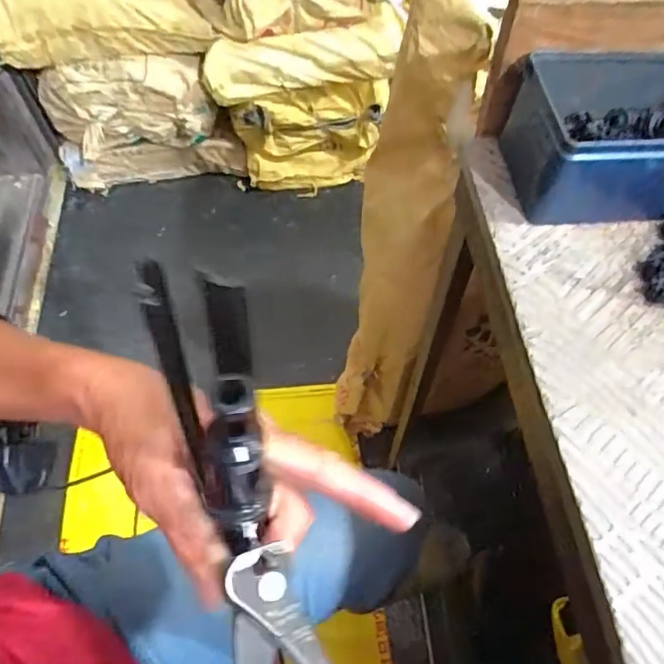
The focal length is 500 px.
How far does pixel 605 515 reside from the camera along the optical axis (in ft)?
0.790

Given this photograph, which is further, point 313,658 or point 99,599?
point 99,599

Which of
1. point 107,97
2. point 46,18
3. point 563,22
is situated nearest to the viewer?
point 563,22

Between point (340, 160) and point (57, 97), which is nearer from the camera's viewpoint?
point (57, 97)

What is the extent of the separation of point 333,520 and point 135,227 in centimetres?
130.4

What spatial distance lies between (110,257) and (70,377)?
1.430m

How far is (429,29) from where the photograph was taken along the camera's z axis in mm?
513

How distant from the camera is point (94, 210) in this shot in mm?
1486

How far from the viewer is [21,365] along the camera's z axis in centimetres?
24.9

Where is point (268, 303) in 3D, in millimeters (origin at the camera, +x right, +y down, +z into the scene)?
(-182, -76, 1525)

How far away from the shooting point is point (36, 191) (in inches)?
58.23

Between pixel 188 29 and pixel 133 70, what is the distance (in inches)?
6.24

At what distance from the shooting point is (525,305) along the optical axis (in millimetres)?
315

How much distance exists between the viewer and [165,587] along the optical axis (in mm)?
401

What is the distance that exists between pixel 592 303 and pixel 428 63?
1.112 feet

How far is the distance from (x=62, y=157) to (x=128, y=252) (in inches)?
10.91

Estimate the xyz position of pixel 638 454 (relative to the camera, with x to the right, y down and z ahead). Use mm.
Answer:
(169, 68, 259)

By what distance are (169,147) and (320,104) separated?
1.334ft

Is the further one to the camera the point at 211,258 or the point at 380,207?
the point at 211,258

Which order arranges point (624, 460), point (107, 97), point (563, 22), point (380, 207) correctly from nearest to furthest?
point (624, 460), point (563, 22), point (380, 207), point (107, 97)

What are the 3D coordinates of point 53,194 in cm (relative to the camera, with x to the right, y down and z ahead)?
(-72.2, -34.9, 142.3)

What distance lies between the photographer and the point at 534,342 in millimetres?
298

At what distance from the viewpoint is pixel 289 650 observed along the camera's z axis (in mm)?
169
